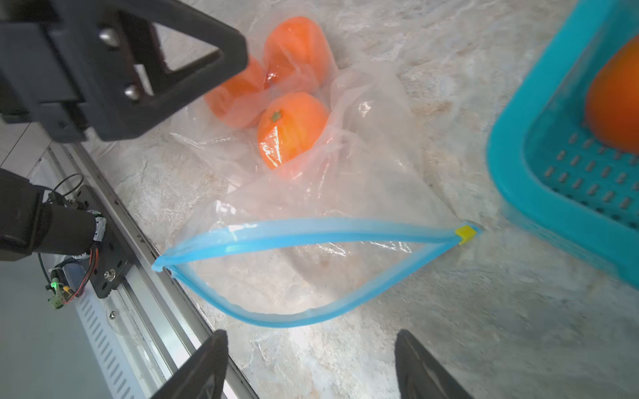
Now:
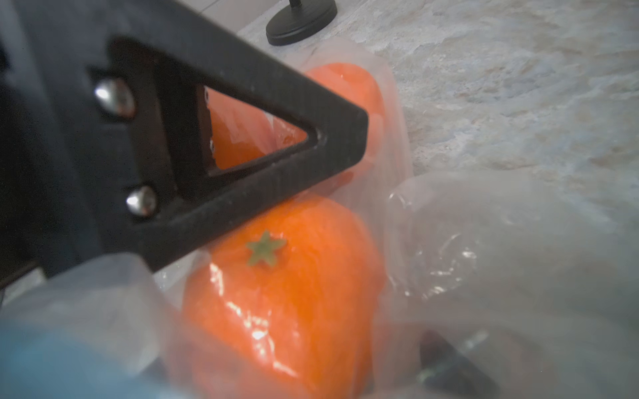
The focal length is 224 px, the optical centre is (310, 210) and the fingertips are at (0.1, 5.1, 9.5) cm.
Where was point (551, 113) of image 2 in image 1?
[446, 23]
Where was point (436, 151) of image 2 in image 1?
[382, 58]
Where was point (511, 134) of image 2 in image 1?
[424, 41]
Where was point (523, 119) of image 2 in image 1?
[431, 29]
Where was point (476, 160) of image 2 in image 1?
[403, 61]
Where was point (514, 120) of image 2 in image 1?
[427, 30]
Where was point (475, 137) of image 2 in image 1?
[404, 45]
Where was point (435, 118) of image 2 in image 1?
[383, 34]
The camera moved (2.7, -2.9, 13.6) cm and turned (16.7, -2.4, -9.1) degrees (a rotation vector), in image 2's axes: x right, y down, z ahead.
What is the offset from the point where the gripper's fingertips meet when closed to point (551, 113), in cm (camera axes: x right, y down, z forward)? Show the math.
Same point in image 1: (446, 23)
Lens distortion: small
Without the rotation = (446, 23) rotated by (-16.7, 2.4, 9.1) degrees = (456, 131)
Disparity in x = 456 - 551 = -95 px
Pixels from centre = 456 - 310 = 146 px
Depth = (focal length * move right - pixels from centre * move ahead) / disparity = (224 * 2.7 - 146 * 13.6) / (-95) = (604.8 - 1985.6) / (-95) = -1380.8 / (-95) = 14.5 cm
Right of the camera: about 15.7 cm
Down from the camera: about -5.8 cm
Offset = (right, down, depth) - fingertips = (15.7, -5.8, 14.5) - (0.1, 5.1, 9.5) = (15.6, -10.9, 5.0) cm
Between the fingers? no
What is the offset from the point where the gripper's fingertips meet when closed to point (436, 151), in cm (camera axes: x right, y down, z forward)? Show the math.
Same point in image 1: (382, 58)
Lens distortion: small
Without the rotation = (382, 58) rotated by (-16.7, 2.4, 9.1) degrees = (398, 150)
Disparity in x = 398 - 436 = -38 px
Pixels from centre = 398 - 310 = 88 px
Depth = (focal length * move right - pixels from centre * move ahead) / disparity = (224 * 2.7 - 88 * 13.6) / (-38) = (604.8 - 1196.8) / (-38) = -592 / (-38) = 15.6 cm
Right of the camera: about 8.7 cm
Down from the camera: about -3.9 cm
Offset = (right, down, depth) - fingertips = (8.7, -3.9, 15.6) - (0.1, 5.1, 9.5) = (8.6, -9.0, 6.1) cm
Between the fingers? no
